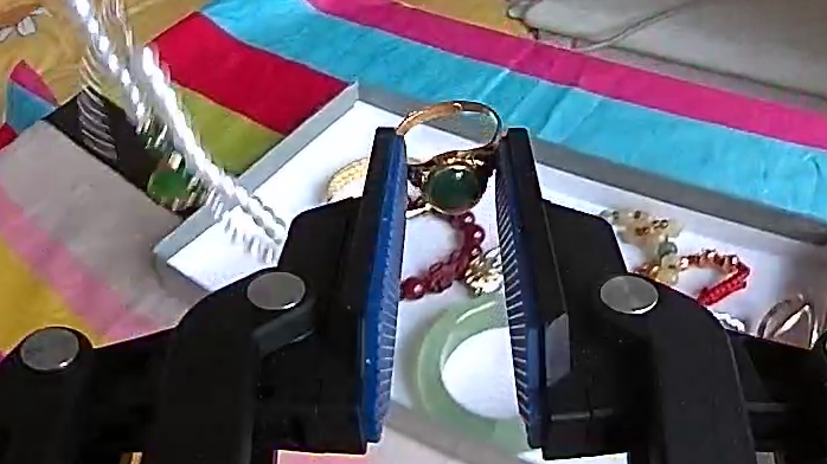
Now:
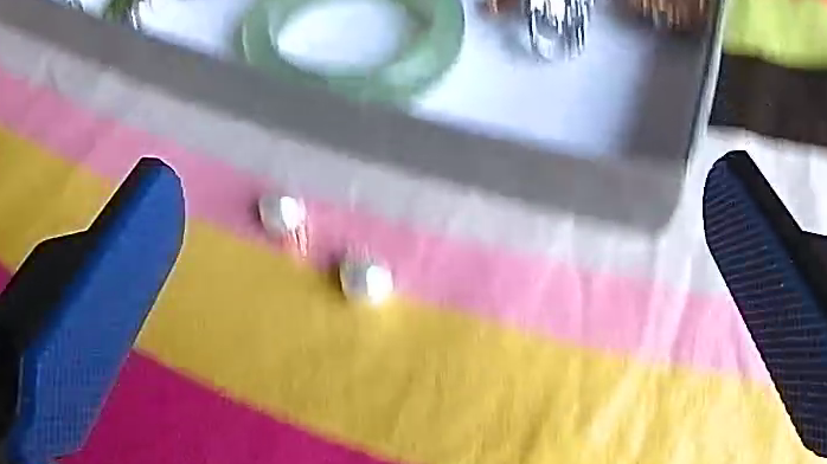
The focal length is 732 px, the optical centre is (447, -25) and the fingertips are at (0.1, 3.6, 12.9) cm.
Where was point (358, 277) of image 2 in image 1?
out of view
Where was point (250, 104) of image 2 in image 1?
[423, 435]
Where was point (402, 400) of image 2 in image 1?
out of view
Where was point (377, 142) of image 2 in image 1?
out of view
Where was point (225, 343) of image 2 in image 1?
out of view
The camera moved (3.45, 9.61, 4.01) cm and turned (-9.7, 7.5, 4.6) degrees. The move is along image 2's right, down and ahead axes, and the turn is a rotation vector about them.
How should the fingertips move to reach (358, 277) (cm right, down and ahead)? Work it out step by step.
Match in image 1: out of view, so can't triangulate
Depth by eye ≈ 17.9 cm
Right of the camera ≈ -2.3 cm
Down from the camera ≈ 7.9 cm
From the fingertips = (right, down, depth) - fingertips = (-2.3, 7.9, 17.9) - (0.1, 3.6, 12.9) = (-2.4, 4.3, 5.0) cm
Would closing now pinch that exact spot? no
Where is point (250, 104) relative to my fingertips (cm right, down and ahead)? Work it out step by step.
Match in image 1: (423, 435)
Lens distortion: too large to triangulate
Depth by eye ≈ 23.0 cm
Right of the camera ≈ -6.4 cm
Down from the camera ≈ 4.2 cm
From the fingertips = (right, down, depth) - fingertips = (-6.4, 4.2, 23.0) - (0.1, 3.6, 12.9) = (-6.5, 0.6, 10.1) cm
Would closing now pinch that exact spot? no
